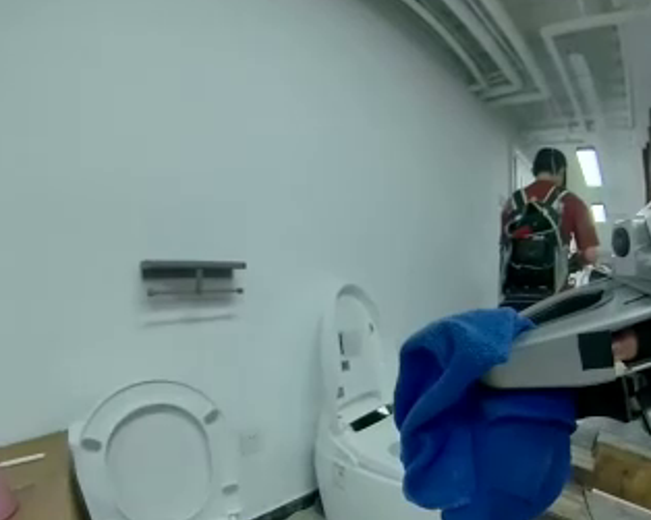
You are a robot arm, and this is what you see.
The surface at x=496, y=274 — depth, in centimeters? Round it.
242 cm
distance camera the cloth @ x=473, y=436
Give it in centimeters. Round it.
14 cm
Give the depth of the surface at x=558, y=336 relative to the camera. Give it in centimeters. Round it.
13 cm
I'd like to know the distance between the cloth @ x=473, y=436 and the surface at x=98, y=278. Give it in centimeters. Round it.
93 cm
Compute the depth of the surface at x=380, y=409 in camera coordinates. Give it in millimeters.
1163 mm
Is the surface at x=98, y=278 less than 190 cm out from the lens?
yes
